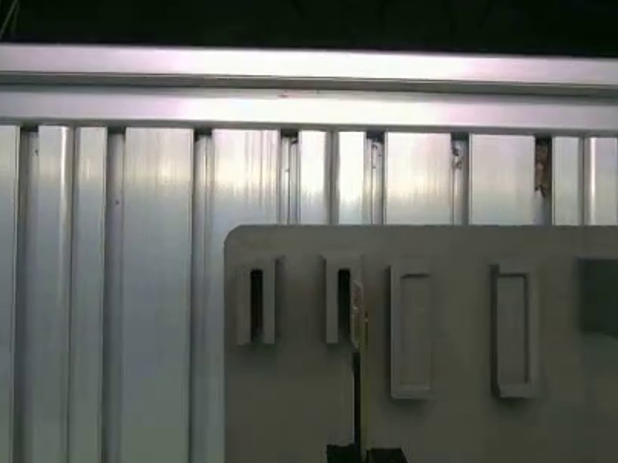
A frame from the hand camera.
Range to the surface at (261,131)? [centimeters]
28.3
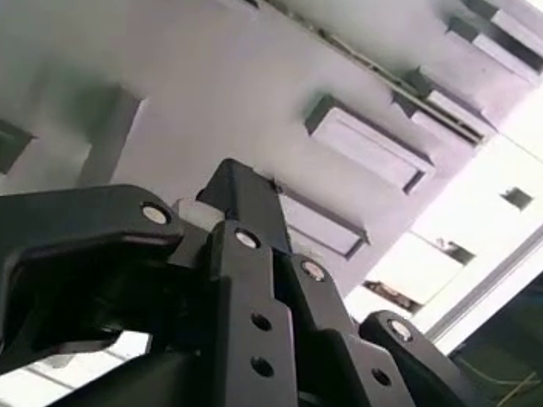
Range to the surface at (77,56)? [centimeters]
25.7
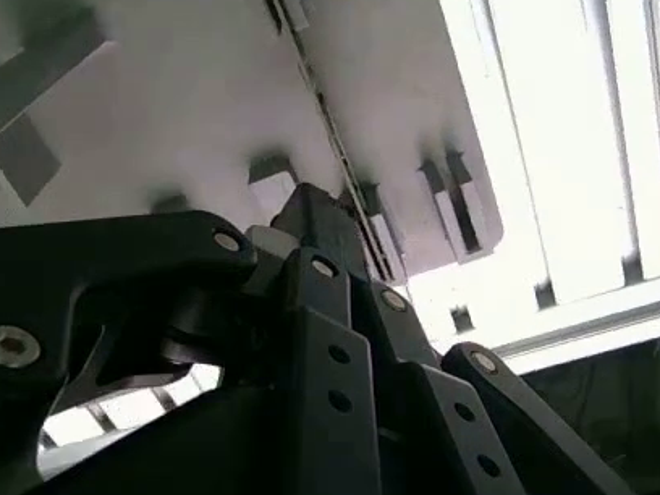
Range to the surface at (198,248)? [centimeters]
10.8
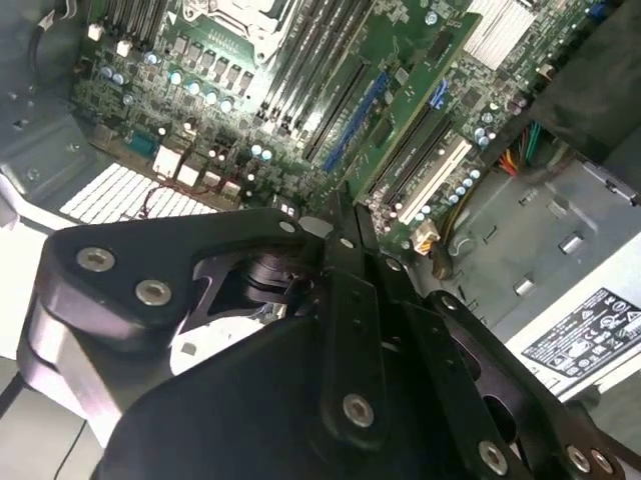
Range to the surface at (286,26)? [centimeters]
28.0
